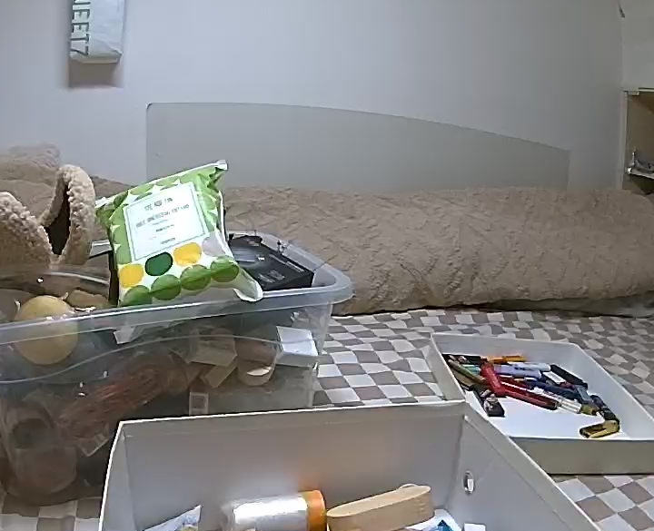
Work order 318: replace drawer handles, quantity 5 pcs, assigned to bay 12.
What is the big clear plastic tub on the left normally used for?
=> Storing household items
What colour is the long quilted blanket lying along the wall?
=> The blanket is a beige-brown colour.
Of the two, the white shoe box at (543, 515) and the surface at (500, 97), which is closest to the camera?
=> the white shoe box at (543, 515)
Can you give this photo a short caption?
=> A clear tub of odds and ends and two open white boxes sit on a checkered bedspread.
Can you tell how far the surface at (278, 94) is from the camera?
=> 129.9 cm
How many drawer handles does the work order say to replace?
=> The work order says to replace 5 pcs.
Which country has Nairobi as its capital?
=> Nairobi is the capital of Kenya.
